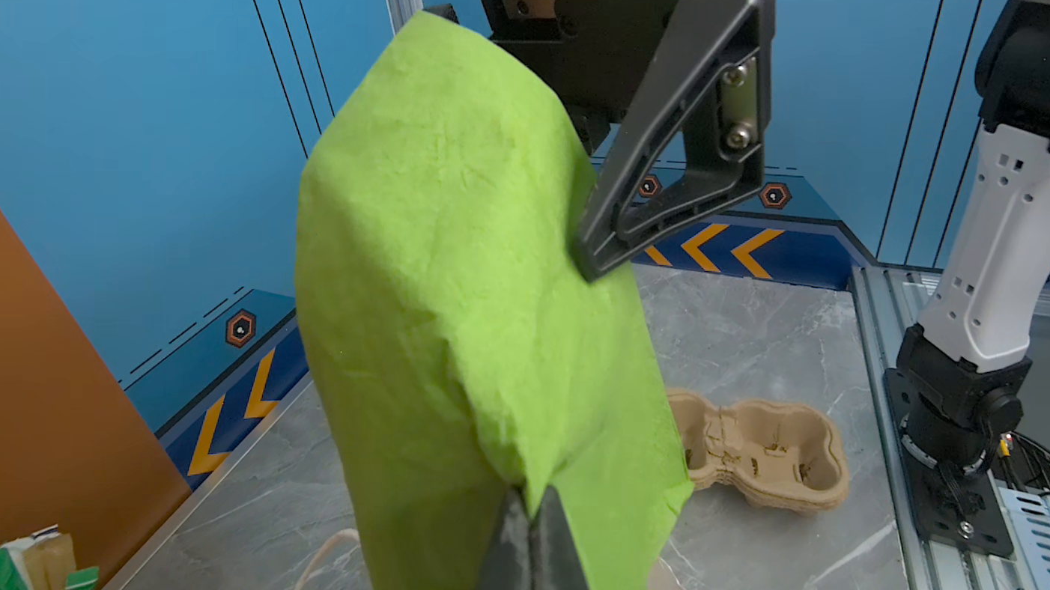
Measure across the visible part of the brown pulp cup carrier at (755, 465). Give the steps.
True size ~ 9.9 cm
Opposite edges: (751, 503), (763, 400)
Size in pixels = sqrt((763 - 751)**2 + (503 - 400)**2) = 104 px
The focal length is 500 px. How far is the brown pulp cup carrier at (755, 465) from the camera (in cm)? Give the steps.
Distance = focal length * true size / size in pixels = 500 * 9.9 / 104 = 47.6 cm
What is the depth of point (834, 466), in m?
0.464
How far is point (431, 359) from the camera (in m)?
0.091
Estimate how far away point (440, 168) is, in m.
0.106
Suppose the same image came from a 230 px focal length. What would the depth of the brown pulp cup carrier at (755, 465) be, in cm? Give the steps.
Distance = focal length * true size / size in pixels = 230 * 9.9 / 104 = 21.9 cm
